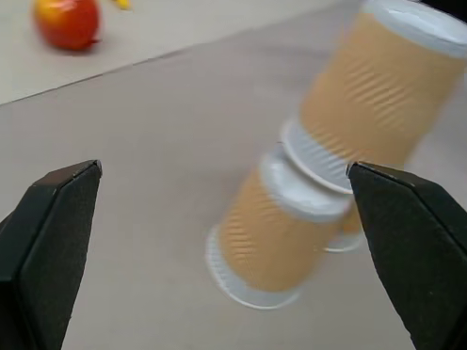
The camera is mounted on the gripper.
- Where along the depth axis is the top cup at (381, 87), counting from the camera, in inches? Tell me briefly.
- Looking through the camera, the top cup at (381, 87) is about 6.3 in away.
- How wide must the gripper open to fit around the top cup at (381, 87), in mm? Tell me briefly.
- The width of the top cup at (381, 87) is 57 mm.
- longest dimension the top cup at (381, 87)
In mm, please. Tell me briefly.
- Measured end to end, the top cup at (381, 87) is approximately 93 mm.
